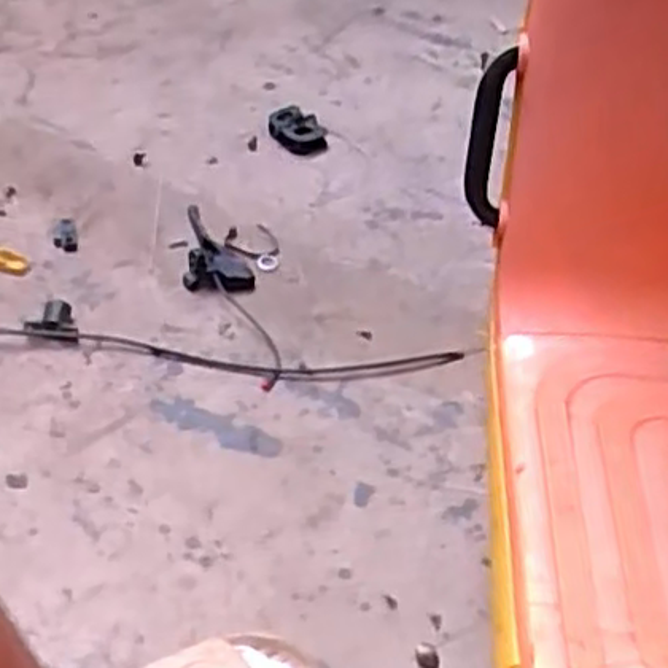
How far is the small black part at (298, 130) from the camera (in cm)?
141.3
